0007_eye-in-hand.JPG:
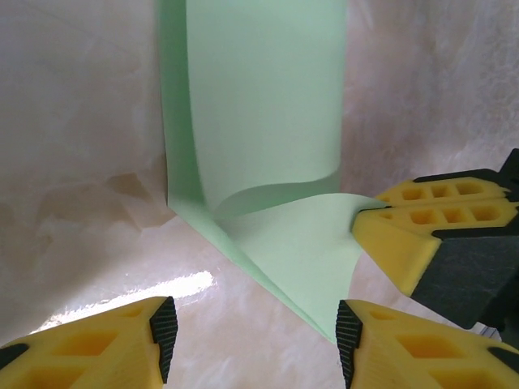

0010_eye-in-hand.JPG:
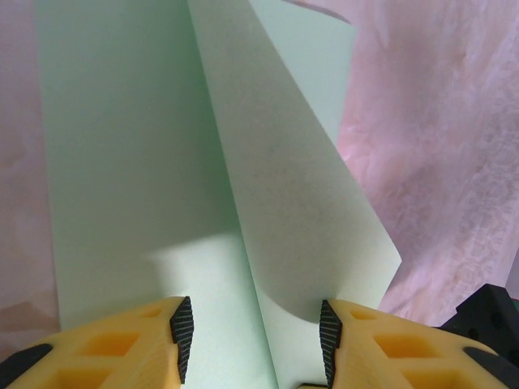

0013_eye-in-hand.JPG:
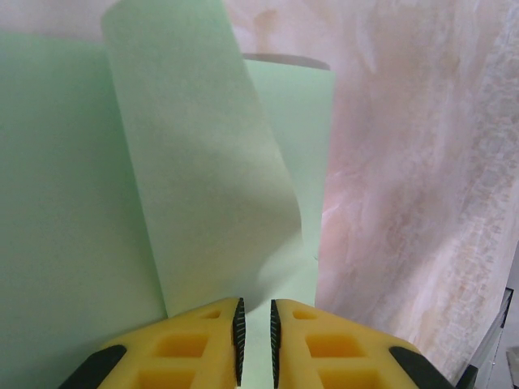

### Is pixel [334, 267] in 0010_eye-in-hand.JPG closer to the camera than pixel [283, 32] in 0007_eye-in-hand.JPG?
Yep

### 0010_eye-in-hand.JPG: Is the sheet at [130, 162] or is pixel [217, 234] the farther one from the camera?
Pixel [217, 234]

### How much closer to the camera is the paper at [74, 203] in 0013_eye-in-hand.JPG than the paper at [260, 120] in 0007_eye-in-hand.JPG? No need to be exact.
79 mm

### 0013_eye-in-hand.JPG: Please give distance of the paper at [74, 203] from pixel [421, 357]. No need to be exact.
72 mm

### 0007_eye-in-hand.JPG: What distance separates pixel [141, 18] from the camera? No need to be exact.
100 mm

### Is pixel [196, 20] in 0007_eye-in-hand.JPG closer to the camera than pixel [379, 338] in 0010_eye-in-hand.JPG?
Nope

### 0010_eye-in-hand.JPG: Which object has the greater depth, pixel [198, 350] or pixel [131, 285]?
Pixel [198, 350]

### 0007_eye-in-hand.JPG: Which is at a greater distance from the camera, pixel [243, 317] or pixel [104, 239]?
Pixel [243, 317]

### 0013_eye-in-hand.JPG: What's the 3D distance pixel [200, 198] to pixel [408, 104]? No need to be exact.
108 mm

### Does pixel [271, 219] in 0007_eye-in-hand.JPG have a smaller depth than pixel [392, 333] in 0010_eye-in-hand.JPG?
Nope

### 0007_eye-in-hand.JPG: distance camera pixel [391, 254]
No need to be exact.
143 mm

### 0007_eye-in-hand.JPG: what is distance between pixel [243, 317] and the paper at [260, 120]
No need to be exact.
91 mm

